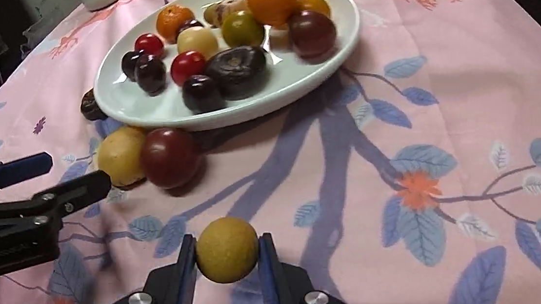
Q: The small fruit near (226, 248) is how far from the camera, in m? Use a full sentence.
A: The small fruit near (226, 248) has a depth from the camera of 0.107 m.
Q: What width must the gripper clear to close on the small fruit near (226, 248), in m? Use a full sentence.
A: The breadth of the small fruit near (226, 248) is about 0.024 m.
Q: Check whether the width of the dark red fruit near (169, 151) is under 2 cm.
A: no
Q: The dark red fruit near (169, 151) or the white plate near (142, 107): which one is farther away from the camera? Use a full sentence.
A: Checking the dark red fruit near (169, 151) against the white plate near (142, 107), the farther from the camera turns out to be the white plate.
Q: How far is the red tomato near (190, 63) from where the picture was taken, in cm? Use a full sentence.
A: Seen from the camera, the red tomato near (190, 63) lies at a depth of 22.6 cm.
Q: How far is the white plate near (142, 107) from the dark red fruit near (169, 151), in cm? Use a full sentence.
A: The white plate near (142, 107) and the dark red fruit near (169, 151) are 9.7 cm apart.
